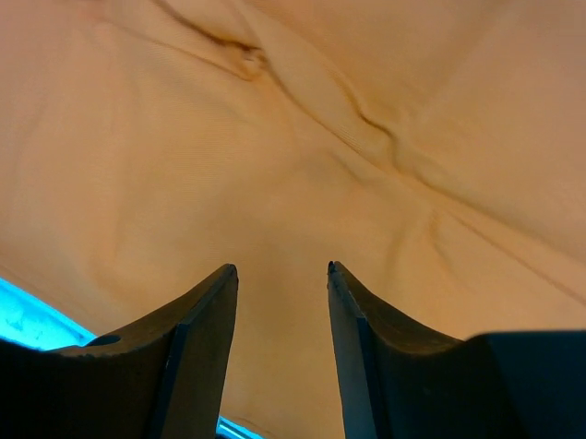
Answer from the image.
front-most of the spot at (527, 83), the spot at (121, 62):
the spot at (527, 83)
Euclidean the spot at (225, 401)–the spot at (121, 62):
27.6 cm
the spot at (423, 270) distance from lens:
24.4 cm
the spot at (423, 270)–the spot at (511, 309) distance:
6.2 cm
the spot at (535, 81) z distance from camera:
21.1 cm
distance camera to the spot at (225, 401):
29.8 cm
the spot at (511, 309) depth value:
23.7 cm
distance from camera to the spot at (551, 65):
20.8 cm
